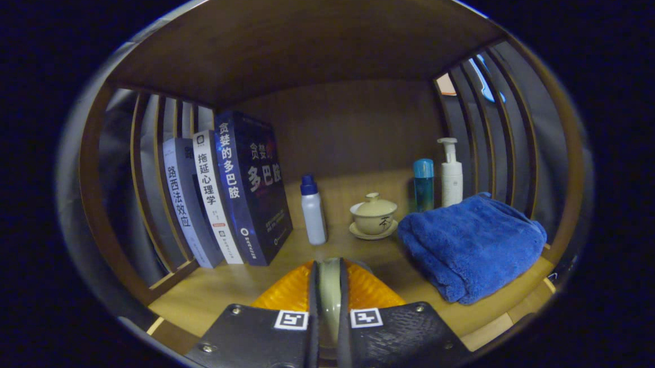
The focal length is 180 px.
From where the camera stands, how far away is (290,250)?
0.981 ft

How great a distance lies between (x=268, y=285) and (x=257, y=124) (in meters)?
0.29

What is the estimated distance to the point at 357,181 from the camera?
38.6 centimetres

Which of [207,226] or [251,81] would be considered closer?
[207,226]

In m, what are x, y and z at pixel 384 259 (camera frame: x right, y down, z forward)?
(0.082, 0.122, 0.234)

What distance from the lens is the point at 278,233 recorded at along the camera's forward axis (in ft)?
1.01

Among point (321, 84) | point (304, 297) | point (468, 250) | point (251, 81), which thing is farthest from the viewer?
point (321, 84)

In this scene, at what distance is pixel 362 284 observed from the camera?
3.63 inches

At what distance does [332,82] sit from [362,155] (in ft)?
0.67

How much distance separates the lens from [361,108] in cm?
36.1

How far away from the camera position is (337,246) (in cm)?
29.7

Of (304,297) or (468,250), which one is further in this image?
(468,250)

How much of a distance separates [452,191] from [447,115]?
0.639ft

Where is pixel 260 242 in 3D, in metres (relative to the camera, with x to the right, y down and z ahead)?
(-0.098, 0.096, 0.243)

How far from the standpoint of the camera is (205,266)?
0.760ft

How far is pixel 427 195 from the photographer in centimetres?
29.9

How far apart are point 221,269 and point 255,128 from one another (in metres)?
0.28

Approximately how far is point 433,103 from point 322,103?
10.29 inches

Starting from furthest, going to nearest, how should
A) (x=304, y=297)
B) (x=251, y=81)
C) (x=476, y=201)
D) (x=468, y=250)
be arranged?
(x=251, y=81)
(x=476, y=201)
(x=468, y=250)
(x=304, y=297)

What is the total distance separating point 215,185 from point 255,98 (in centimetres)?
26.7

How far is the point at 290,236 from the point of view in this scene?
14.09 inches

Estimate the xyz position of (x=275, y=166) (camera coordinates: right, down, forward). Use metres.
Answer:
(-0.104, -0.042, 0.362)

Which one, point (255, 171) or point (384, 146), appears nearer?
point (255, 171)
